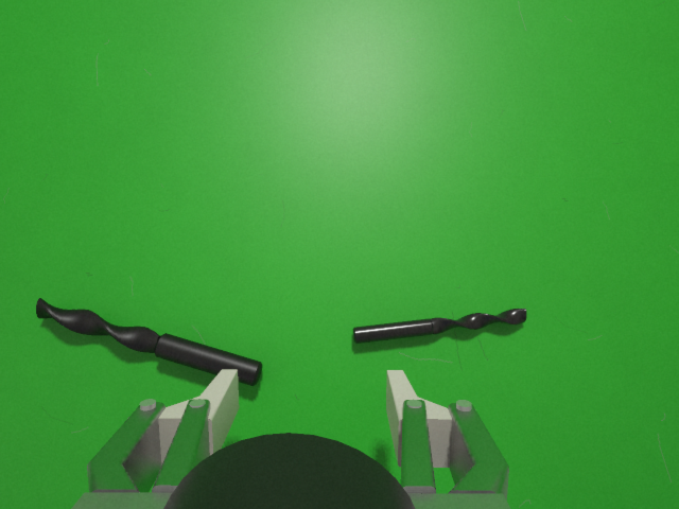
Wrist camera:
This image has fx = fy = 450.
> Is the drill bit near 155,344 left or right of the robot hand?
left
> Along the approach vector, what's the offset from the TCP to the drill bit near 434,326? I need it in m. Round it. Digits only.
0.04
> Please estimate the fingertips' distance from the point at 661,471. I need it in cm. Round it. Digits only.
16
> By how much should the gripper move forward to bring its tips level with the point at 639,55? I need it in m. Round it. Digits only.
0.10
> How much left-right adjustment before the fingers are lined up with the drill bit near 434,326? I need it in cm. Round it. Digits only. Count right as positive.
+5
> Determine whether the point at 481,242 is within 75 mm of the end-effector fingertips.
nope
